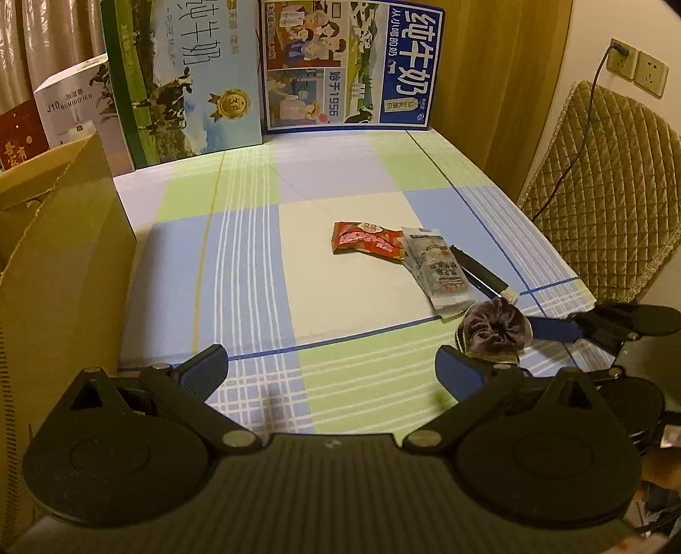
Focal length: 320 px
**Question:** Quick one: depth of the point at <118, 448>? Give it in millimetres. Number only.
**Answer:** 47

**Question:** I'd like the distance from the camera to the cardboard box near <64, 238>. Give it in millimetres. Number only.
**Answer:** 146

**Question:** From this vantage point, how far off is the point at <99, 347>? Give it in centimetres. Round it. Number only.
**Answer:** 17

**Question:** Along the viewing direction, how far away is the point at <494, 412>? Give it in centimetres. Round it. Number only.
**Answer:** 7

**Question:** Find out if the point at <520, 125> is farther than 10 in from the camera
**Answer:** yes

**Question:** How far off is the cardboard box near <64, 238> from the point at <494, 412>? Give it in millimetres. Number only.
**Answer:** 231

